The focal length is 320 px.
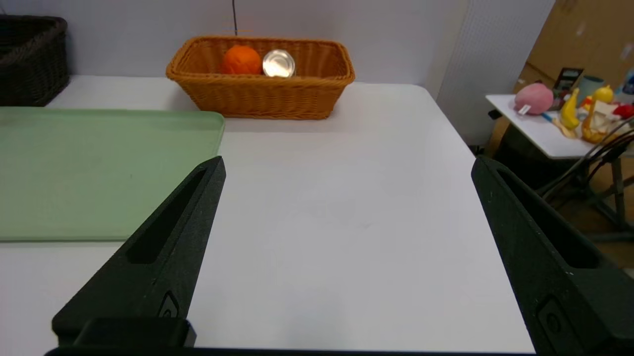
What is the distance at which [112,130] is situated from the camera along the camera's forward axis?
48.3cm

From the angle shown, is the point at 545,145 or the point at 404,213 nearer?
the point at 404,213

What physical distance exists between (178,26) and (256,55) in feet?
0.537

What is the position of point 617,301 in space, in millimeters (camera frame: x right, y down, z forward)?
(59, 24, 63)

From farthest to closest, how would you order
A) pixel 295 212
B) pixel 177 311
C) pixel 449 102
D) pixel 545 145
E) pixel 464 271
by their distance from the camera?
pixel 449 102 > pixel 545 145 > pixel 295 212 > pixel 464 271 > pixel 177 311

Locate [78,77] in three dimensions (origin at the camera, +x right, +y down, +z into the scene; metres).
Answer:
(-0.473, -0.202, 0.623)

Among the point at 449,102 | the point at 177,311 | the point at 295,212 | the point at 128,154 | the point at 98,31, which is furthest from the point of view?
the point at 449,102

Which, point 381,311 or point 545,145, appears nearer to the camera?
point 381,311

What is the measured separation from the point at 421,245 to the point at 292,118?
30.4cm

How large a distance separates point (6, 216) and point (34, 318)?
14.6 centimetres

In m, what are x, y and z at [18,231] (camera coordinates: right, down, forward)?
(-0.321, 0.054, 0.339)

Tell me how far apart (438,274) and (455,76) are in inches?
53.92

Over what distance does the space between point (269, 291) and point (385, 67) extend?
0.541 metres

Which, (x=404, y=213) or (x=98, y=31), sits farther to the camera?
(x=98, y=31)

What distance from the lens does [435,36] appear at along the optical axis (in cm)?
64.6

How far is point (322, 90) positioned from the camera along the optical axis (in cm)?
50.1

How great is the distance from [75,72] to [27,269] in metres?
0.489

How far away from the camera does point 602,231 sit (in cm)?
138.3

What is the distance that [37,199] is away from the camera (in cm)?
37.2

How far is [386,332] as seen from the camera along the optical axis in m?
0.288

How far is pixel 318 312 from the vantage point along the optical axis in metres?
0.297

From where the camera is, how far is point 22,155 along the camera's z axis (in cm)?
42.7

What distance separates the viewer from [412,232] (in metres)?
0.377
